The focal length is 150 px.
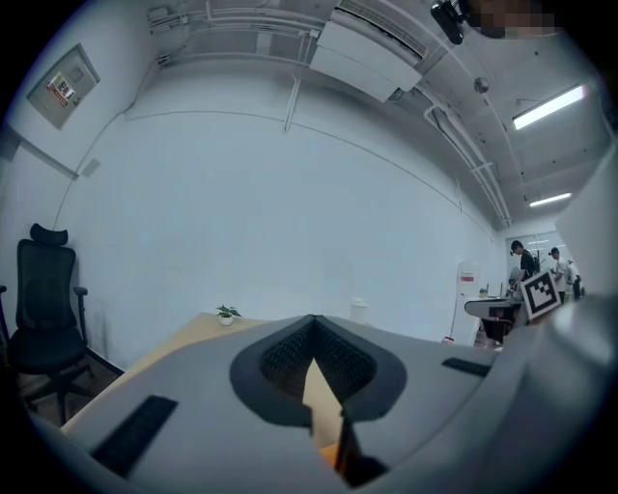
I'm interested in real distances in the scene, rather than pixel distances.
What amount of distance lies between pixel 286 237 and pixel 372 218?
639 millimetres

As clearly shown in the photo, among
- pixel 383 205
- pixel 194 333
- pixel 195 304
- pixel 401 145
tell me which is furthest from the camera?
pixel 401 145

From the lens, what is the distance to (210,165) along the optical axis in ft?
2.359

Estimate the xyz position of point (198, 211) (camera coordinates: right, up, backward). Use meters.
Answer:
(-0.629, 0.194, -0.686)

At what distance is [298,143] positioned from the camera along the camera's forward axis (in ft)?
2.963

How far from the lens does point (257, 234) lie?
30.52 inches

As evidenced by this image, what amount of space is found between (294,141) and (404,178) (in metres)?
1.059

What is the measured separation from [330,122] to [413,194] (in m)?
1.023

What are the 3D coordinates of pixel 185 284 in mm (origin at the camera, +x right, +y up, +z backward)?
(-675, -205, -632)

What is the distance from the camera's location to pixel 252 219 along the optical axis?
77.4 cm

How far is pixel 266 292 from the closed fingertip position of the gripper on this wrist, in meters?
0.725

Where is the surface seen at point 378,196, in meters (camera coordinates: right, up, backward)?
(0.528, 0.395, -1.058)

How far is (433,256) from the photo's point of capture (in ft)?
4.008

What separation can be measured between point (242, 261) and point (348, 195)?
2.623 feet

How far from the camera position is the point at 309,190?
2.918 ft

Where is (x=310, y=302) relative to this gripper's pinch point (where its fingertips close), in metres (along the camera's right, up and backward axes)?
(-0.011, -0.278, -0.715)

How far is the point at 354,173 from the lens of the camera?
3.325 ft

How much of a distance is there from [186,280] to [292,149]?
1.036 meters

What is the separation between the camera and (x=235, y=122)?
2.560 feet

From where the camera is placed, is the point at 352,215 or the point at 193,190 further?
the point at 352,215

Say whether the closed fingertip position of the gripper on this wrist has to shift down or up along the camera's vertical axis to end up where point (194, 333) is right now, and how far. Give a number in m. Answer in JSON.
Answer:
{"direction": "down", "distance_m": 0.290}

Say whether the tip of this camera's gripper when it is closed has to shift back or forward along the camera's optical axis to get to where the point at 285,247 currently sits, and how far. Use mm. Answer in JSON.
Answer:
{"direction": "forward", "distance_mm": 704}

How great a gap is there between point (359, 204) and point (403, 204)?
0.497 m

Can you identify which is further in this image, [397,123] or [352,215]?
[397,123]

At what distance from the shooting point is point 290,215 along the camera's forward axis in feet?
2.749

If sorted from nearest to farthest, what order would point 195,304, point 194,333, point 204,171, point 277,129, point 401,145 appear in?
point 194,333 → point 195,304 → point 204,171 → point 277,129 → point 401,145
